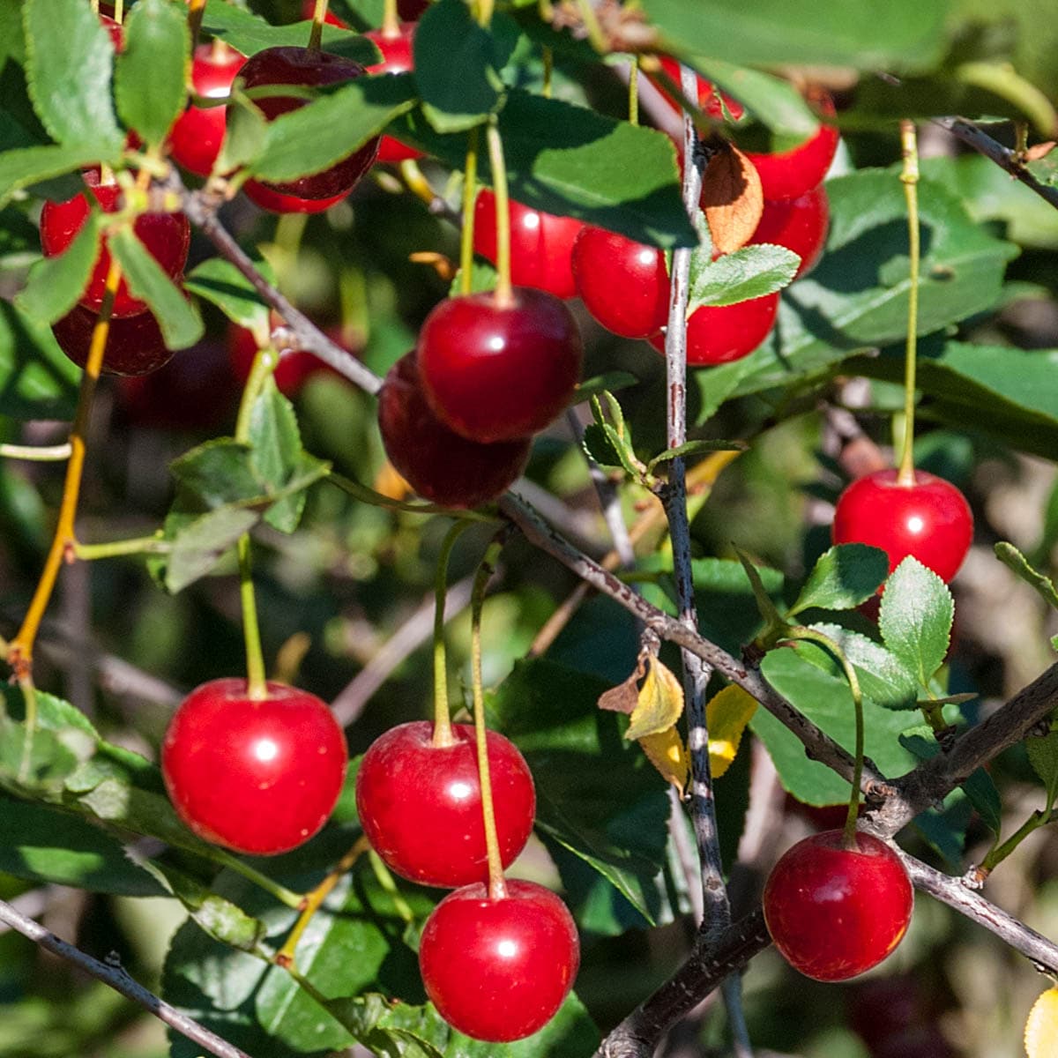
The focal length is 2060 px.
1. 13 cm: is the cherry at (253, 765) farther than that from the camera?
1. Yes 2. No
1
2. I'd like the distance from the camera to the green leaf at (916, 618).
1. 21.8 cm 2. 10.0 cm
1
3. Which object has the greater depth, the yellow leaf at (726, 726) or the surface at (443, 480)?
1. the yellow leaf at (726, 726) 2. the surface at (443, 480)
1
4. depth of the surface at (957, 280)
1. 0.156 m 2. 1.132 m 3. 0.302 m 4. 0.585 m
3
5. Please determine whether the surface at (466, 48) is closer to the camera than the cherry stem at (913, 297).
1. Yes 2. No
1
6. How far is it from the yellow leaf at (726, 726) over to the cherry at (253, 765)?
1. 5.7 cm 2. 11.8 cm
1
